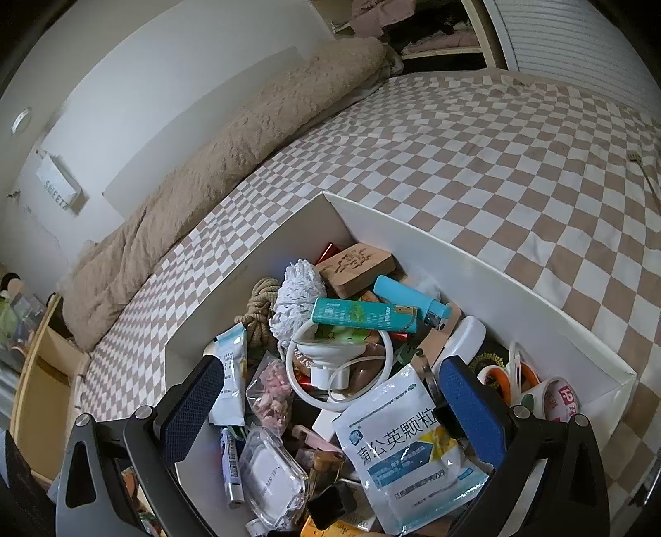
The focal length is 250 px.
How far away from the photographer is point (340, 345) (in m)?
0.16

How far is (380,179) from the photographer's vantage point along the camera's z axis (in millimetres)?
417

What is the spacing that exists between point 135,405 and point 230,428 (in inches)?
17.93

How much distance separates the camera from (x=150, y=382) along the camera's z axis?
0.42 metres

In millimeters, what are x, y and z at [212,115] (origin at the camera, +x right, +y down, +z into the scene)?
(-533, -753, 857)

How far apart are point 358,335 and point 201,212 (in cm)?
81.2

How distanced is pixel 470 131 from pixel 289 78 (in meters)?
0.82

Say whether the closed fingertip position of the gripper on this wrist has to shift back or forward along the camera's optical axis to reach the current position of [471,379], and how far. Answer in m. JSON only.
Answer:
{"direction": "back", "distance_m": 0.047}

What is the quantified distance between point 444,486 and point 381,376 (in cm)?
8.8

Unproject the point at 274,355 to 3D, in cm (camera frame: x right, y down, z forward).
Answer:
(-5.6, 6.9, 23.6)

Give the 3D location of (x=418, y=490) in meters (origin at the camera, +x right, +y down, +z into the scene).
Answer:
(0.047, 0.113, 0.100)

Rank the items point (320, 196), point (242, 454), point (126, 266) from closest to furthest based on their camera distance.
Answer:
1. point (242, 454)
2. point (320, 196)
3. point (126, 266)

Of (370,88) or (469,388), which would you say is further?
(370,88)

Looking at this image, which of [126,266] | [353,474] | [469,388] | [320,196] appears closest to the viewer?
[469,388]

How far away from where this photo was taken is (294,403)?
7.62 inches

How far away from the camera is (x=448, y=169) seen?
1.143ft

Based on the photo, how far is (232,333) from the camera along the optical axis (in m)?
0.24

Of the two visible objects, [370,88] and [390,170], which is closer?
[390,170]

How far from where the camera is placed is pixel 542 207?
0.22 m

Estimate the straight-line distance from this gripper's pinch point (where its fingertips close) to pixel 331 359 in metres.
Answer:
0.04

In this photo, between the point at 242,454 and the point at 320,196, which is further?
the point at 320,196

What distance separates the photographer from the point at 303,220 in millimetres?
268

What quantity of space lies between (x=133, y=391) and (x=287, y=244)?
0.57 metres

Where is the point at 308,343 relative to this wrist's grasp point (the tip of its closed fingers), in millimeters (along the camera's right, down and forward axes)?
(-17, 3, 38)

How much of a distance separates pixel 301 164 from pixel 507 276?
651 millimetres

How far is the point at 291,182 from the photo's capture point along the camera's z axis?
0.60 meters

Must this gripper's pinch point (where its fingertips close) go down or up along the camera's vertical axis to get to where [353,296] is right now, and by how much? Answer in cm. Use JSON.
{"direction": "up", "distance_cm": 2.5}
